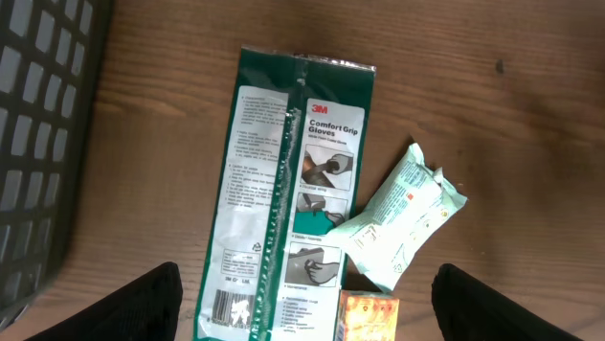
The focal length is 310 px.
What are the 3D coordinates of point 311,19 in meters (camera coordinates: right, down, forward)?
(0.010, -0.158, 0.324)

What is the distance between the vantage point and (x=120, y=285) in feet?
0.940

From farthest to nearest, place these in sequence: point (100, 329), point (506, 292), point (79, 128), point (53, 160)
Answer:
point (506, 292), point (79, 128), point (53, 160), point (100, 329)

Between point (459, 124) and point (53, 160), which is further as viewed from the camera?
point (459, 124)

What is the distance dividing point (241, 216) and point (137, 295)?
0.210m

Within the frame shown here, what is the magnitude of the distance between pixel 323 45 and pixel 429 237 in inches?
8.91

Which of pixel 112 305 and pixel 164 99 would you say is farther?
pixel 164 99

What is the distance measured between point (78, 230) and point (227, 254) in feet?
0.461

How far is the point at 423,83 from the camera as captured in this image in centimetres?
32.9

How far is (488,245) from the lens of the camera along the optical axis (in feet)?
1.059

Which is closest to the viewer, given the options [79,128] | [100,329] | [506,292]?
[100,329]

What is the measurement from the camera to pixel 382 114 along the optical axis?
1.058 ft

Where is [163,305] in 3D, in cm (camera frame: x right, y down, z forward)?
(-4.1, 4.0, 9.1)

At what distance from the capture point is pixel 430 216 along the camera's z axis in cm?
29.1

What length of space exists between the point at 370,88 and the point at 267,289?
0.723ft

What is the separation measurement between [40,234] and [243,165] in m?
0.169

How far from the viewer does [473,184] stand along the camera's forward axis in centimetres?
32.6

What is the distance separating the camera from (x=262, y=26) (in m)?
0.319

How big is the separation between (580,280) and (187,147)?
1.431 feet

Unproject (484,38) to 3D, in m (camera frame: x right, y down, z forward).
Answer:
(0.202, -0.146, 0.340)

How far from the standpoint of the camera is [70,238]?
0.937 ft

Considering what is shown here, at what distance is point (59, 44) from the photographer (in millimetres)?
238

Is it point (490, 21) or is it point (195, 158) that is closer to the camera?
point (195, 158)
